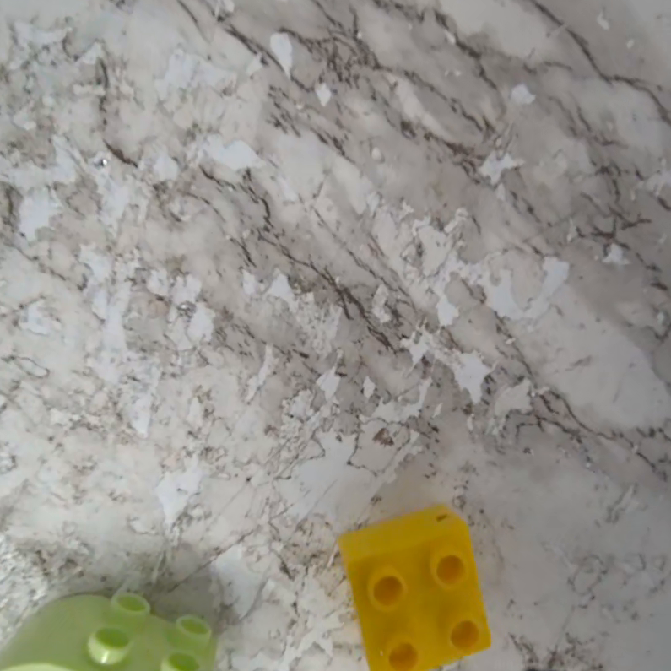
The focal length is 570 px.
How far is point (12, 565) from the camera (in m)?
0.141
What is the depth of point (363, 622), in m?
0.138
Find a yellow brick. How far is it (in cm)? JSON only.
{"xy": [409, 559], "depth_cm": 14.0}
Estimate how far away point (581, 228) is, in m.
0.163
